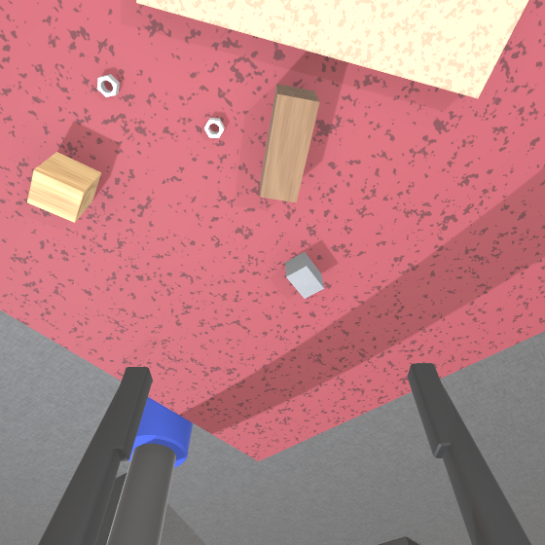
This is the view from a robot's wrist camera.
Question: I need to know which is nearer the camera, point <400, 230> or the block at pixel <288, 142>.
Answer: block at pixel <288, 142>

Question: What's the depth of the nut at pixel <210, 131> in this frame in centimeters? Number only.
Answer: 29.5

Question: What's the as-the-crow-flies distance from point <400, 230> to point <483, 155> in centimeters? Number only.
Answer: 8.7

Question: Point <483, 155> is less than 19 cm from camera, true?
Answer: Nope.

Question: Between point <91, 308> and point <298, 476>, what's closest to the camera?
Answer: point <91, 308>

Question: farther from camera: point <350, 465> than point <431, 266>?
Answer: Yep.

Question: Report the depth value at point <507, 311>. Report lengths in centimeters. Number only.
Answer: 41.3

